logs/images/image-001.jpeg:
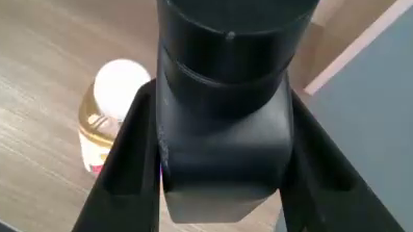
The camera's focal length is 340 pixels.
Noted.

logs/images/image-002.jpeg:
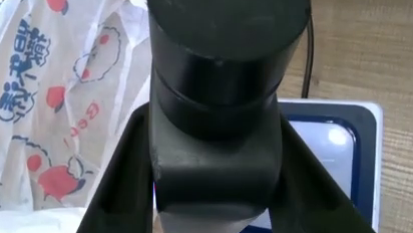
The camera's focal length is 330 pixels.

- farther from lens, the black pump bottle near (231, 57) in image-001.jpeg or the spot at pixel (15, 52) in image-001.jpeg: The spot at pixel (15, 52) in image-001.jpeg
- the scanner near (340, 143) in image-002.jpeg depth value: 19 centimeters
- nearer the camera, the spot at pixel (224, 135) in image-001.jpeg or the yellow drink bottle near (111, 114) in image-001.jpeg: The spot at pixel (224, 135) in image-001.jpeg
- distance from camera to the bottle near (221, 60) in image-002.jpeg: 5 centimeters
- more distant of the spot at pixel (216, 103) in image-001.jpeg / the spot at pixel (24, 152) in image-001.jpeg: The spot at pixel (24, 152) in image-001.jpeg
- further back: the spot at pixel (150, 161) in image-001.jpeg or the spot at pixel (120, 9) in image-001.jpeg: The spot at pixel (120, 9) in image-001.jpeg
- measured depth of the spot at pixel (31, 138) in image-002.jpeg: 33 centimeters
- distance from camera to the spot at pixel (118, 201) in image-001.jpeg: 8 centimeters
